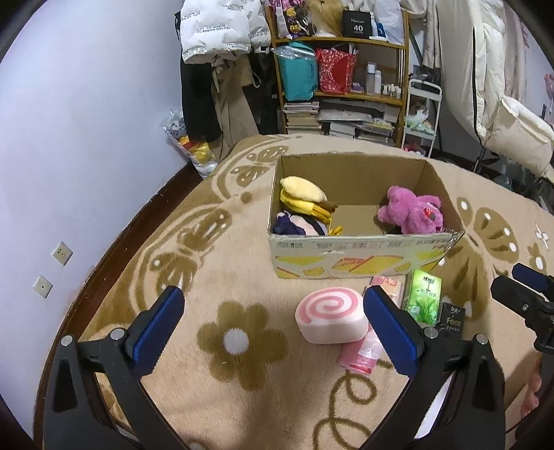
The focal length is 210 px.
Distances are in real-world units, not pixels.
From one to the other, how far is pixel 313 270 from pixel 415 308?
149 mm

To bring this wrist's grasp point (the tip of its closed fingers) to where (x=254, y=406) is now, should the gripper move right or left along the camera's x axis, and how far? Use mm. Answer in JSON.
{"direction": "left", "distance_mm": 22}

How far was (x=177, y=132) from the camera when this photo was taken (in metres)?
1.00

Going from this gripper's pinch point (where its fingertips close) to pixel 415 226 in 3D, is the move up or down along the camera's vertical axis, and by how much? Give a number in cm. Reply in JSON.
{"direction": "up", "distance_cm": 3.3}

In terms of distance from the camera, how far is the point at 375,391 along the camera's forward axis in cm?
17.8

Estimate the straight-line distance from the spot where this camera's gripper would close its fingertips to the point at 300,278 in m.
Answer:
0.17

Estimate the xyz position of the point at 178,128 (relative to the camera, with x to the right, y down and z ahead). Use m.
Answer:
(-0.516, -0.529, 0.990)

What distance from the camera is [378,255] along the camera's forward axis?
8.99 inches

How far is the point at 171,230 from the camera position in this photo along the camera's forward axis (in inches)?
16.10

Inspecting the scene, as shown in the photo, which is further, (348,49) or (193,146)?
(193,146)

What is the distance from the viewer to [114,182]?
2.798 ft

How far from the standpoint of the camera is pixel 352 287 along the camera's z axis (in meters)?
0.28

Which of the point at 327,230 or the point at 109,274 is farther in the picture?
the point at 109,274

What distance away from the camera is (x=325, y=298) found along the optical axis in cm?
22.8

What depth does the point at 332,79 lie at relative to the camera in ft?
2.90

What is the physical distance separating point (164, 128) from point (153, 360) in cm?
120.8

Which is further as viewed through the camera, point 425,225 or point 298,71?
point 298,71

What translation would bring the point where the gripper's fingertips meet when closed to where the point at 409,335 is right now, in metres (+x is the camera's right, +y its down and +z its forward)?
(0.051, 0.006, -0.070)

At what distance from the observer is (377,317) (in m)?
0.09

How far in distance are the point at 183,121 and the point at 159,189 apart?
0.43 metres

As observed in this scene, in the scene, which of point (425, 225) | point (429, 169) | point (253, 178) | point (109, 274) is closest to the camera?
point (425, 225)

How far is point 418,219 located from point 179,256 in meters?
0.38

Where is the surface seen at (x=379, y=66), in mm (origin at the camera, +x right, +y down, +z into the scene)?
(624, -938, 878)

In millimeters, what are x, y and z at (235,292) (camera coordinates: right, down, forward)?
(-55, 96, 295)

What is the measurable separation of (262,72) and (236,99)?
0.899ft

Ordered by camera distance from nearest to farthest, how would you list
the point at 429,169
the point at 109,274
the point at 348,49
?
the point at 429,169
the point at 348,49
the point at 109,274

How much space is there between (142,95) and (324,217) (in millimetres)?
1163
